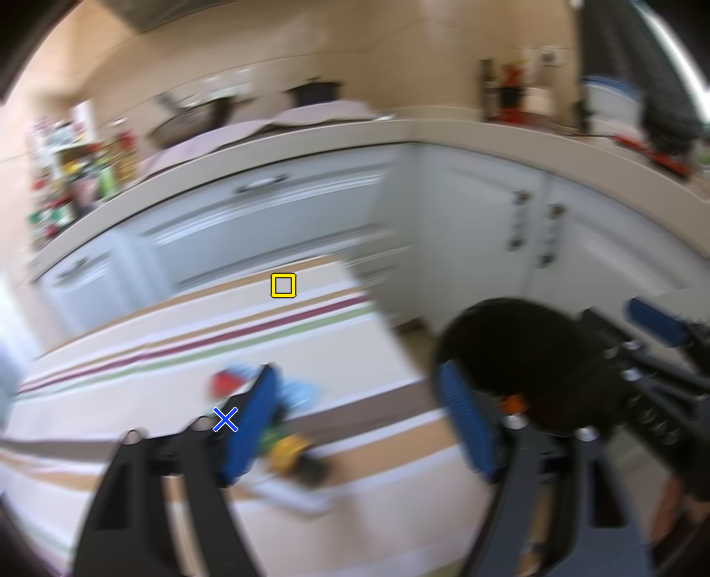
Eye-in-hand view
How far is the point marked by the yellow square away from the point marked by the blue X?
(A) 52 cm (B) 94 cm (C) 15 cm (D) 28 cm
(D)
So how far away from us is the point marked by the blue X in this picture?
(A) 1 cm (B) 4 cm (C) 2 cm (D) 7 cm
(D)
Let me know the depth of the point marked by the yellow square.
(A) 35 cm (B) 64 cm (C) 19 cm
(A)
